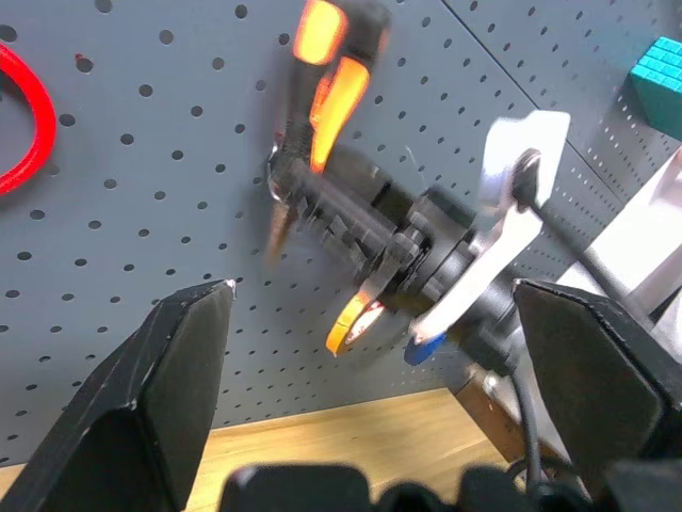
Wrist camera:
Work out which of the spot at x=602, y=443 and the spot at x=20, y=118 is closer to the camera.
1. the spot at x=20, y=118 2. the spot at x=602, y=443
2. the spot at x=602, y=443
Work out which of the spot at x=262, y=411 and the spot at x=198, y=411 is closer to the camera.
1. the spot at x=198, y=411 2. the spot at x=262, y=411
1. the spot at x=198, y=411
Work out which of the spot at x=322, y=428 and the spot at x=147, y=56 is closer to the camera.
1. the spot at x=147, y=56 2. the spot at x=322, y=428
1. the spot at x=147, y=56
